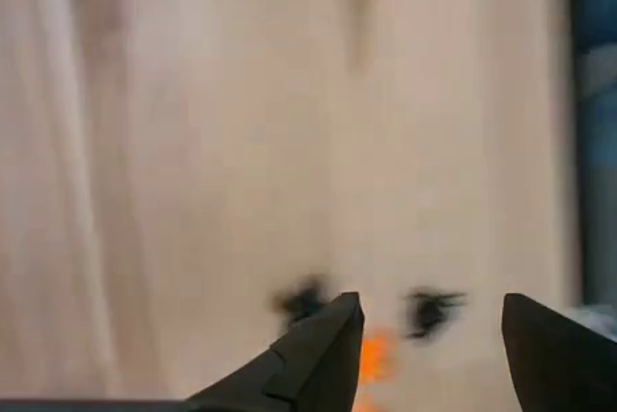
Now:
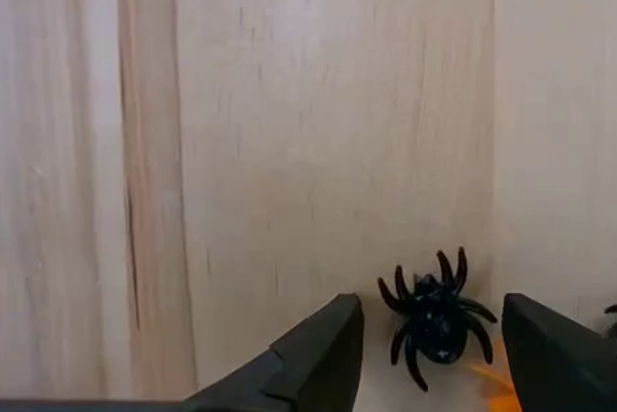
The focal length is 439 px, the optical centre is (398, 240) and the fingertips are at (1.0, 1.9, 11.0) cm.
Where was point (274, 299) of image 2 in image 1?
[209, 303]
